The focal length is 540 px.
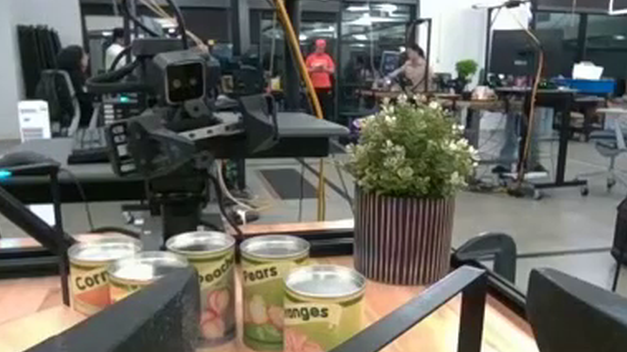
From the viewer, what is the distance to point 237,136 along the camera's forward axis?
58.2 centimetres

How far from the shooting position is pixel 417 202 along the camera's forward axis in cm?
65.6

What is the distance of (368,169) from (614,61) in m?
5.168

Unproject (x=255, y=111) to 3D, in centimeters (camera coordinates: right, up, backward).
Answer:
(-6.1, 6.8, -57.3)

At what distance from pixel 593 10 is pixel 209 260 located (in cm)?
529.7

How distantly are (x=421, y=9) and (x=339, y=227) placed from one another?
14.861ft

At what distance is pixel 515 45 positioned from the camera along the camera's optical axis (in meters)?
4.637

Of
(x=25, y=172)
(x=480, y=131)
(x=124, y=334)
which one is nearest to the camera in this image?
(x=124, y=334)

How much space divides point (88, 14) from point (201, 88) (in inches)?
187.61

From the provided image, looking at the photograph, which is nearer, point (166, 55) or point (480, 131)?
point (166, 55)

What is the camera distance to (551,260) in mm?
2840

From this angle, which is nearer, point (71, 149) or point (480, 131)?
point (71, 149)

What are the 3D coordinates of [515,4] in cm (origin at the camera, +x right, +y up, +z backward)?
(182.0, 154.7, -483.4)

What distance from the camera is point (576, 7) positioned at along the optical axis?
4.869 meters

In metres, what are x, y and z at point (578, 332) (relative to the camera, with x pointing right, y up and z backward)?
(0.045, -0.026, -0.088)

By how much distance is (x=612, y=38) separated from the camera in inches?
192.76

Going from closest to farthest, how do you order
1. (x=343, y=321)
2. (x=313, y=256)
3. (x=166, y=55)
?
1. (x=343, y=321)
2. (x=166, y=55)
3. (x=313, y=256)

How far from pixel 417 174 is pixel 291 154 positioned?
19.69 inches

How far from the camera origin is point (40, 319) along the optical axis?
473 mm

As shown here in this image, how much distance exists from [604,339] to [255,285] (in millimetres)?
438

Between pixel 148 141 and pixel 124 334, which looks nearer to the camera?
pixel 124 334

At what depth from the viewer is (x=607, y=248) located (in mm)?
3005

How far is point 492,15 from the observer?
4.865 m
